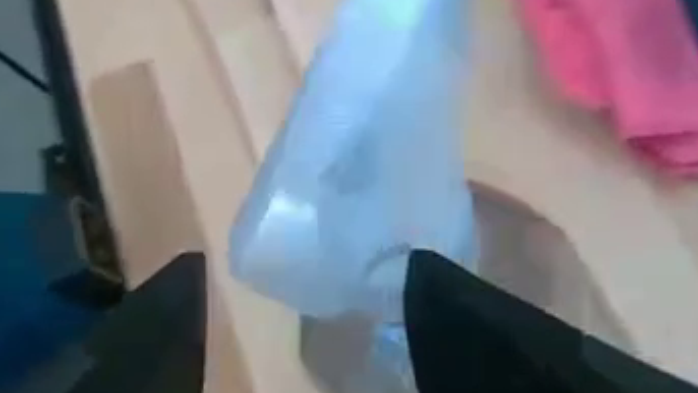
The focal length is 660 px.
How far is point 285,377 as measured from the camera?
1.097ft

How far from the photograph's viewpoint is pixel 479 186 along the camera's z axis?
0.36m

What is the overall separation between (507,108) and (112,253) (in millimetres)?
231

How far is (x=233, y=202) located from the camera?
0.37m

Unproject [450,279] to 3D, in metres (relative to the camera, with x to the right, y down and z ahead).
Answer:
(0.014, 0.012, 0.096)

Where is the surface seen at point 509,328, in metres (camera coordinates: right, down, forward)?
(0.018, 0.015, 0.081)

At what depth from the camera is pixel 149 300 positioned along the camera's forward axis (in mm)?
82

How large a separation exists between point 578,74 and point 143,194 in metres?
0.24

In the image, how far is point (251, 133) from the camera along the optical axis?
389 millimetres

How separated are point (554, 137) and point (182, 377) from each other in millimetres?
320

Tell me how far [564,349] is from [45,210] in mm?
310

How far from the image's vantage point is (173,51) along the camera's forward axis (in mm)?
417

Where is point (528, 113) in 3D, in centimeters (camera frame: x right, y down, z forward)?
(9.5, -4.6, 37.6)

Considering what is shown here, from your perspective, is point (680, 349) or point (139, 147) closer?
point (680, 349)

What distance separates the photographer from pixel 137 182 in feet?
1.26

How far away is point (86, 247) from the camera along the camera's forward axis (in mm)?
323

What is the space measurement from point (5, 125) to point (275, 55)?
4.061 feet

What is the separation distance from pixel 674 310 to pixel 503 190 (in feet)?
0.31

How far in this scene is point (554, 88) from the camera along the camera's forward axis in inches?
14.94

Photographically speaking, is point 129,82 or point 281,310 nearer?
point 281,310
